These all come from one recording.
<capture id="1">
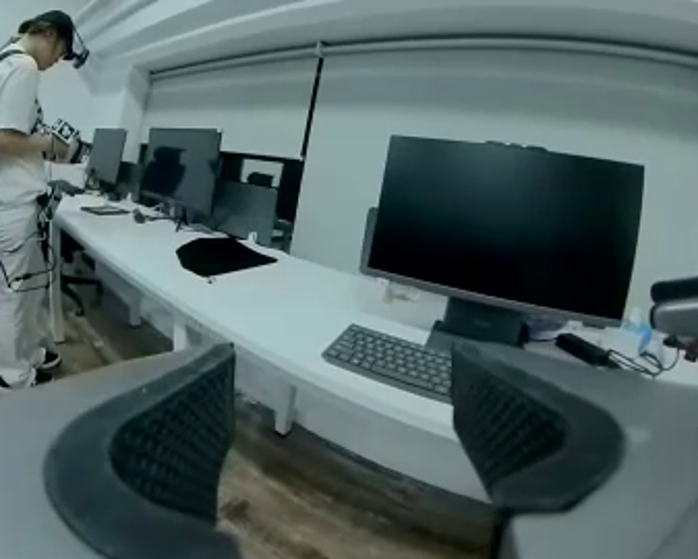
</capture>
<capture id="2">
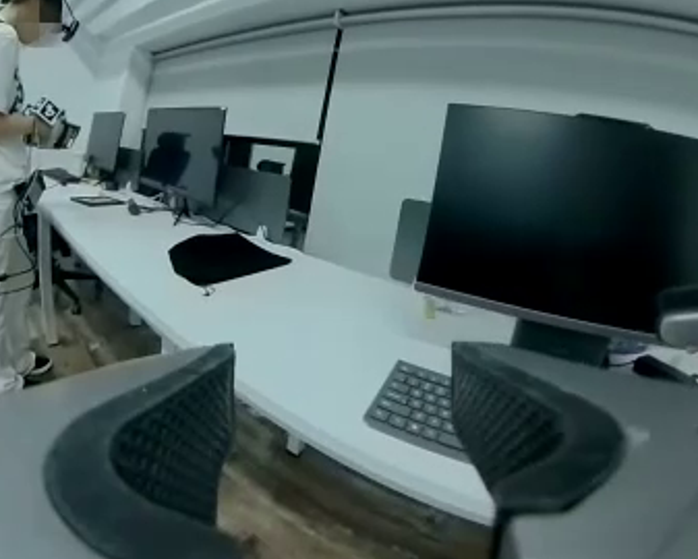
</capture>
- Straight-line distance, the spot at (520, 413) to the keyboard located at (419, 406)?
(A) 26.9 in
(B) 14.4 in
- B
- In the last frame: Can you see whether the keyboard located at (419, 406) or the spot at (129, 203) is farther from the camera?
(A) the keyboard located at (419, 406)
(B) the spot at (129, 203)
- B
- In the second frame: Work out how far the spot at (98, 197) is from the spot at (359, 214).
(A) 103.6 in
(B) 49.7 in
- B
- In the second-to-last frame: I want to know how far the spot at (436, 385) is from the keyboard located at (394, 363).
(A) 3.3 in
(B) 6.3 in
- A
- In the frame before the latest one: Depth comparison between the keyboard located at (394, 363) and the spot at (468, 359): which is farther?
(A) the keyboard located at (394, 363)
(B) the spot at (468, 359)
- A
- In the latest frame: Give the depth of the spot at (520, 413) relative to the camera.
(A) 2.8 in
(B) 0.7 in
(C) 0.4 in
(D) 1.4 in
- A
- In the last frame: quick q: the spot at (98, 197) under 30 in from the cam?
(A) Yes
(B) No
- B
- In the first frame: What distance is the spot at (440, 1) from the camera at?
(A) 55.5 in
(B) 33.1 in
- B
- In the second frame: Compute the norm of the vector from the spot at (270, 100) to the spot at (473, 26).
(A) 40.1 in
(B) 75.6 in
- A
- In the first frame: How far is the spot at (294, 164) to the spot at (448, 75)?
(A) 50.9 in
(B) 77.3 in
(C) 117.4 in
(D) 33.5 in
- D
